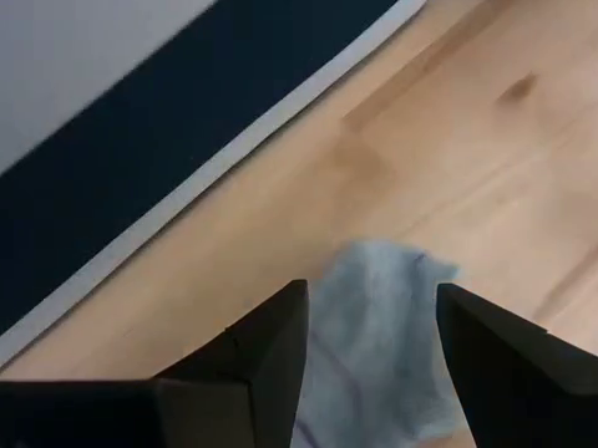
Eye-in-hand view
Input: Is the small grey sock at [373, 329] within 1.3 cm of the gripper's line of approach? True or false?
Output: False
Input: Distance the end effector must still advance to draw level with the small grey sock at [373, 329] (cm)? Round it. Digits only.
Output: 3
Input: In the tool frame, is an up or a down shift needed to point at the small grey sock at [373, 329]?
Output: down
